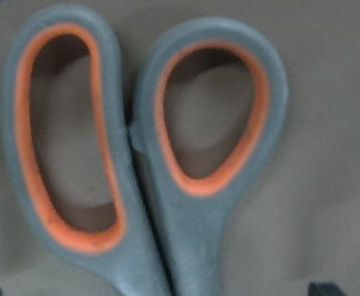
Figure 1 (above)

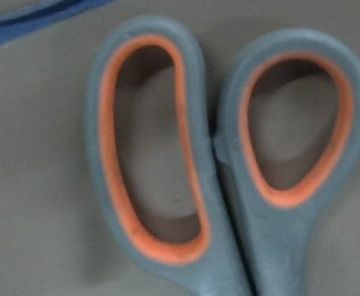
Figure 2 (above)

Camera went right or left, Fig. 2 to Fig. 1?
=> right
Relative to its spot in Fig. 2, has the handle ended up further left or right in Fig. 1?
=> left
